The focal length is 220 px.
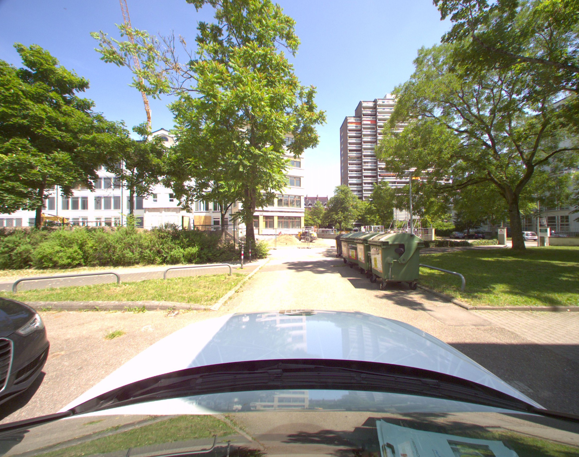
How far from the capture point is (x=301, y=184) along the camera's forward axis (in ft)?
144

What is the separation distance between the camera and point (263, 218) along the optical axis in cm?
4037

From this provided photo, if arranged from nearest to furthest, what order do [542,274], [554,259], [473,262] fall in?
1. [542,274]
2. [473,262]
3. [554,259]

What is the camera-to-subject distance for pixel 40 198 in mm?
10802

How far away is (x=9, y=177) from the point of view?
856 centimetres

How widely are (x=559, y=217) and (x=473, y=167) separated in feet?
138

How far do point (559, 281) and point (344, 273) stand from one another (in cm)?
548

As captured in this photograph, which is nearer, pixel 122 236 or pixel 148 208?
pixel 122 236

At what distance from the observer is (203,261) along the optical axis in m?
10.7

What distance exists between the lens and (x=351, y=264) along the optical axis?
9143mm

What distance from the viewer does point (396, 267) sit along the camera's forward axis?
5432 millimetres

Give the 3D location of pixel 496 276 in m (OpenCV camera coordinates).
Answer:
(5.86, 1.41, 6.24)

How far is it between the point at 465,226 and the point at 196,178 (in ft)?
185

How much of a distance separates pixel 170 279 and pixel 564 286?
10.4 m

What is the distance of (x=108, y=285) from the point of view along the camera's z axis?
230 inches

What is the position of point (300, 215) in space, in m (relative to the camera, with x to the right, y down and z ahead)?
(1.43, -2.32, 43.55)

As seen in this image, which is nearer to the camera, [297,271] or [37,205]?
[297,271]

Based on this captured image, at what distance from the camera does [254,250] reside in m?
11.6

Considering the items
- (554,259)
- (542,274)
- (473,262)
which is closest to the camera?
(542,274)

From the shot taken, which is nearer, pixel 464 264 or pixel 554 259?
pixel 464 264

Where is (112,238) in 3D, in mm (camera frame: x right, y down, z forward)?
(-7771, 474, 9287)

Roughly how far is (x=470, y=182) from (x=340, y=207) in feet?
124

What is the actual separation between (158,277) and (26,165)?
7722mm
